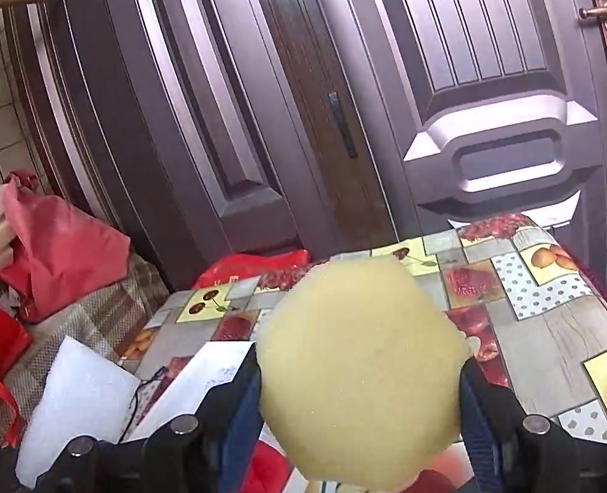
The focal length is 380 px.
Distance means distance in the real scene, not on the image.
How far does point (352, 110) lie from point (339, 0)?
293 millimetres

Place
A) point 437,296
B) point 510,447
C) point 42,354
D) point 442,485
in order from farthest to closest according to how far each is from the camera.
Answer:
point 42,354 → point 437,296 → point 442,485 → point 510,447

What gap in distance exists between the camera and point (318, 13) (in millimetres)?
653

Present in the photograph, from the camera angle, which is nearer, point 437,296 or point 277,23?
point 437,296

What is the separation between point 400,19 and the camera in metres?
0.73

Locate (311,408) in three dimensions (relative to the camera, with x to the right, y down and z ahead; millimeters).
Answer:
(1, 47, 102)

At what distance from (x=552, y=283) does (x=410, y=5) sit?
2.201ft

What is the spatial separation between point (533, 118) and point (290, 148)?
606mm

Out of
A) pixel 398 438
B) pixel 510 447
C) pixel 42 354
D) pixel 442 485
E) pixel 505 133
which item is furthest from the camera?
pixel 505 133

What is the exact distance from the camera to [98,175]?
0.92 metres

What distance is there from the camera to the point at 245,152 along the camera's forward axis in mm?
976

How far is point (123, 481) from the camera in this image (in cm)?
6.7

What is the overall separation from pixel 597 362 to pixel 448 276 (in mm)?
290

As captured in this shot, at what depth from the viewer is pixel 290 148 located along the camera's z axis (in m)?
0.93

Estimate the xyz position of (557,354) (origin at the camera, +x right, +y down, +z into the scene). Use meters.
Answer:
(0.283, 0.124, 0.343)

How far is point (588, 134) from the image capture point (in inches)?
27.75

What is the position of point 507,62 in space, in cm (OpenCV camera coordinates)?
(45.3, -43.4, 70.0)

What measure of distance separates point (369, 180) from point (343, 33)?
358mm

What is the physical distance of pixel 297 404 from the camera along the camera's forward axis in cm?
10.4

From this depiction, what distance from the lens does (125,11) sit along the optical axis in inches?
33.89

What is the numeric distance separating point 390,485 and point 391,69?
2.850 ft

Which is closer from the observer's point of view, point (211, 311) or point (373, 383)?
point (373, 383)
